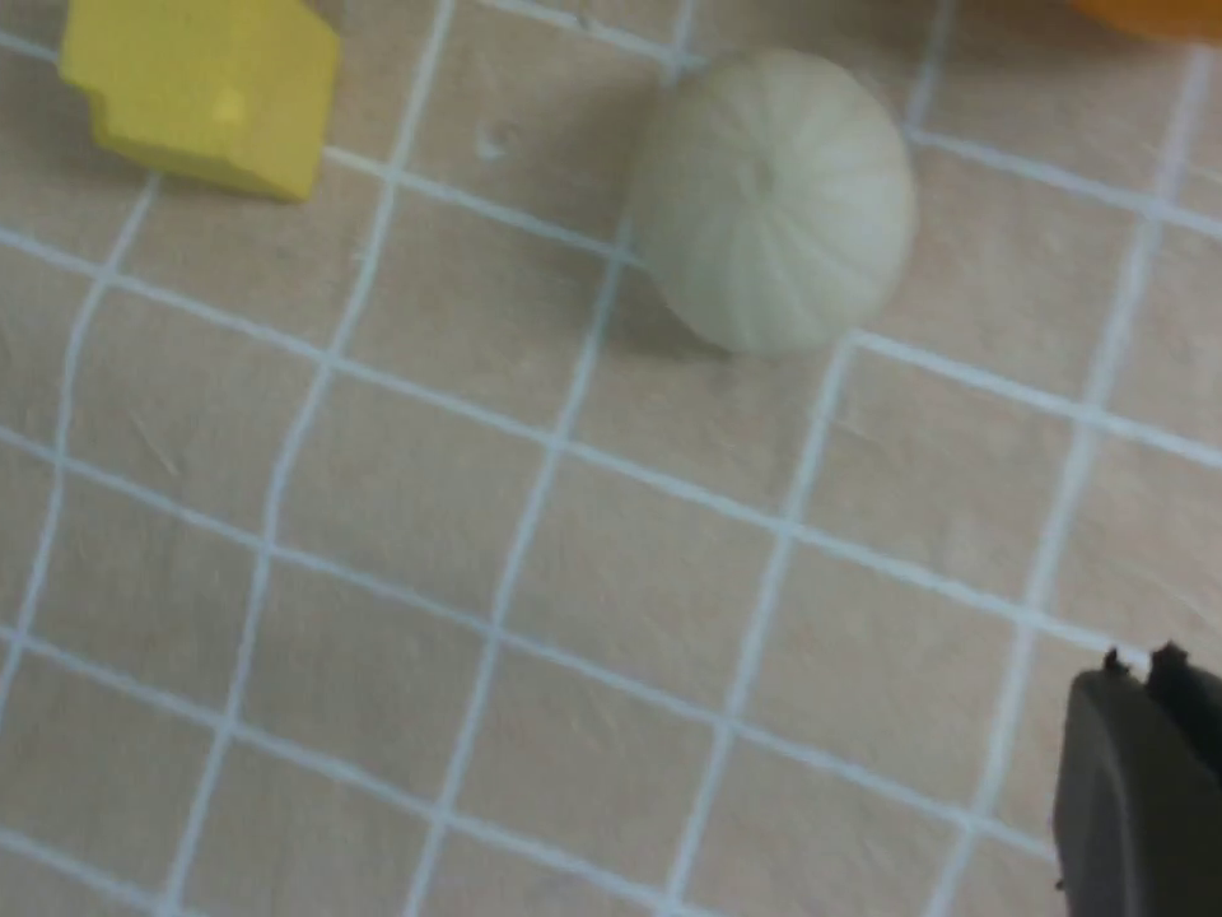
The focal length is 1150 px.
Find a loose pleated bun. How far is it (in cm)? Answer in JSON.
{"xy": [773, 199], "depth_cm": 18.4}
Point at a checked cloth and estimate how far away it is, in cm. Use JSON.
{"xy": [416, 508], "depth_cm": 22.5}
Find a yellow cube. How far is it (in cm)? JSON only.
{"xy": [206, 97], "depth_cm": 20.1}
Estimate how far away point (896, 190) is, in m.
0.191
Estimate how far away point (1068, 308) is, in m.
0.214
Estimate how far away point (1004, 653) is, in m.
0.214
